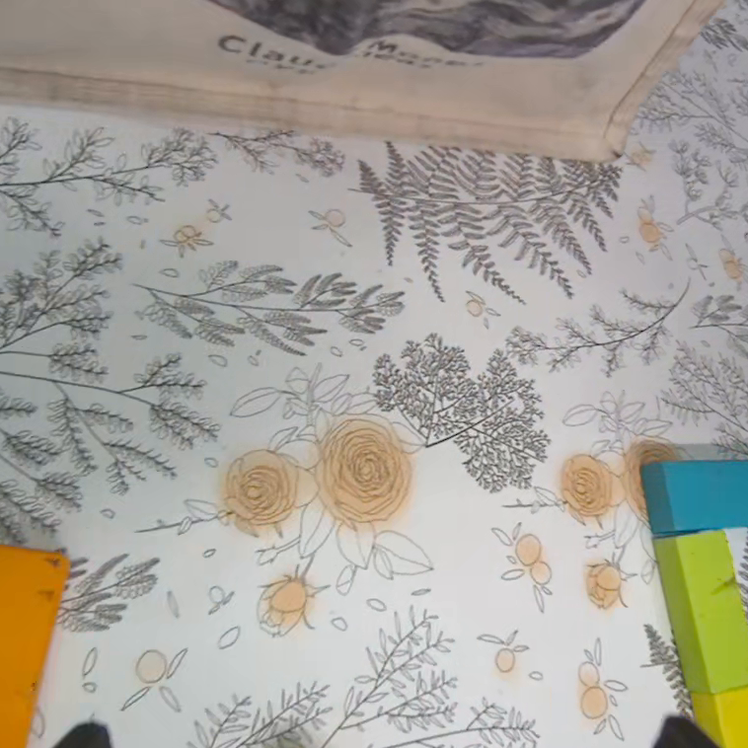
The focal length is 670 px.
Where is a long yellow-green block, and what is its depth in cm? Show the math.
Location: (713, 643)
Edges: (670, 619), (741, 601)
Apparent size = √((741 − 670)² + (619 − 601)²) = 73 px
True size ≈ 3.3 cm
Depth = focal length × true size ÷ apparent size = 670 × 3.3 ÷ 73 = 30.3 cm
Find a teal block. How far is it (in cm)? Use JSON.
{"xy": [701, 495], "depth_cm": 30.2}
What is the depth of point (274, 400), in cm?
25.7
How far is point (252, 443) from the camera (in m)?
0.249
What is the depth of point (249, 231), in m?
0.274
